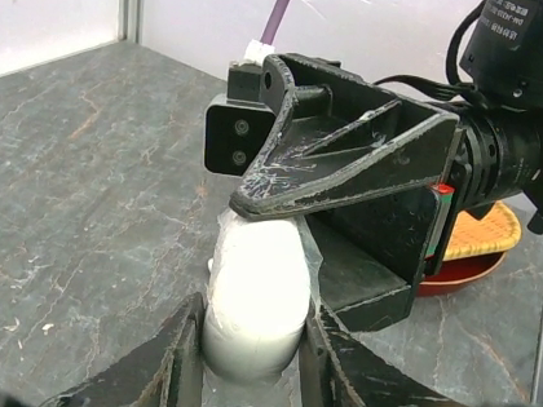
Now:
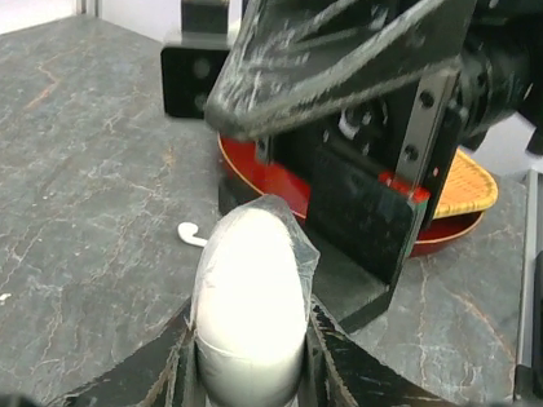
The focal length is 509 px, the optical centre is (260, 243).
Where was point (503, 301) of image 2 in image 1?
[520, 344]
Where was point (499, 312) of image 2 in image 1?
[516, 354]
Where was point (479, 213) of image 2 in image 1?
[500, 254]
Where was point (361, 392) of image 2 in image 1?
on the gripper
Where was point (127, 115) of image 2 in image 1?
[163, 146]
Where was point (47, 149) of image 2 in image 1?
[88, 180]
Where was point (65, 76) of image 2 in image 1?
[106, 105]
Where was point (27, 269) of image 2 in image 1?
[68, 300]
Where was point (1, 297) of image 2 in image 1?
[45, 327]
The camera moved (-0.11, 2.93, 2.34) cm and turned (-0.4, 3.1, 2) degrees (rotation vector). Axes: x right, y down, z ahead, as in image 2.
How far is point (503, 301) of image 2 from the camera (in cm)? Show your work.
Match in image 1: (520, 344)
Lens distortion: small
Corrected for the turn = (520, 344) rotated by (0.4, -3.1, -2) degrees = (489, 329)
Parallax in y = 329 - 301 = 28 px
Pixels from centre = 329 - 243 = 86 px
Depth = (focal length * move down - pixels from centre * move ahead) / parallax = (509 * 2.93 - 86 * 2.34) / 28 = (1491.37 - 201.24) / 28 = 1290.13 / 28 = 46.1 cm
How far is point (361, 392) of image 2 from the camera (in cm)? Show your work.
Match in image 1: it moves with the camera, so can't triangulate
Depth ≈ 8.1 cm
